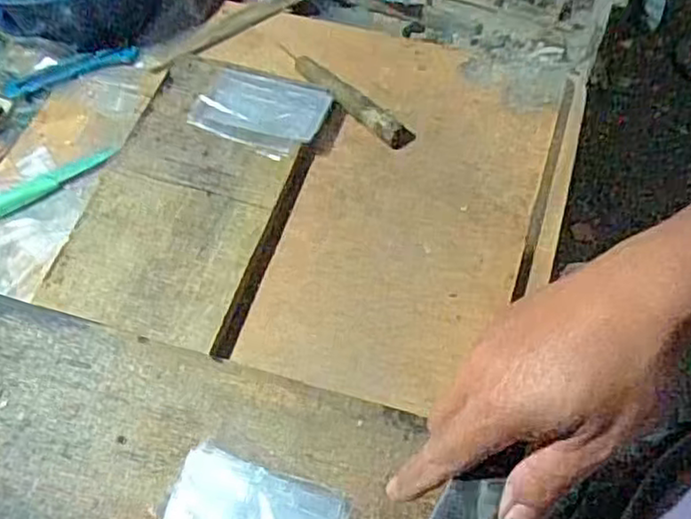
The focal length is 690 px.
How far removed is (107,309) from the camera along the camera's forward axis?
560mm

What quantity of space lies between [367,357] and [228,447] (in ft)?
0.461

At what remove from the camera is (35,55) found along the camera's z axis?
0.756 metres

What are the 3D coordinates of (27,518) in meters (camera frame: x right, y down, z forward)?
(-0.213, 0.173, 0.443)

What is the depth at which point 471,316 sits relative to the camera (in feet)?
1.915

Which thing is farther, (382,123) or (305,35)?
(305,35)

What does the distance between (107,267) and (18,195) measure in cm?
13.6

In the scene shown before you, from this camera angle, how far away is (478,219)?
0.640m

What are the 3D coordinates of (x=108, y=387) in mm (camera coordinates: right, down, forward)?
(-174, 94, 494)

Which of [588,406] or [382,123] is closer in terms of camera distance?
[588,406]

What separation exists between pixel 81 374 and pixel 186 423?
3.49 inches

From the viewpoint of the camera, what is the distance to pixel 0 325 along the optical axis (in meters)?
0.508

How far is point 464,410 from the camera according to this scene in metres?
0.330

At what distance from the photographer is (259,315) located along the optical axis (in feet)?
1.874

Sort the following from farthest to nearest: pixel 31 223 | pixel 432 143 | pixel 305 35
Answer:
pixel 305 35
pixel 432 143
pixel 31 223

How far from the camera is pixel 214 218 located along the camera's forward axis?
0.606m

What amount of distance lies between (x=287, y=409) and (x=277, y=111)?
12.02 inches

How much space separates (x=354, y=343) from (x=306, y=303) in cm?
5.4

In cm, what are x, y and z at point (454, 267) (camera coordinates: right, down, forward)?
(9.4, 0.7, 61.1)

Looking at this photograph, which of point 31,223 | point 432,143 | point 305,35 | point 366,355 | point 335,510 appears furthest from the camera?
point 305,35

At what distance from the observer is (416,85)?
28.51 inches

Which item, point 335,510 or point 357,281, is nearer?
point 335,510

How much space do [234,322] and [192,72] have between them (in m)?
0.289
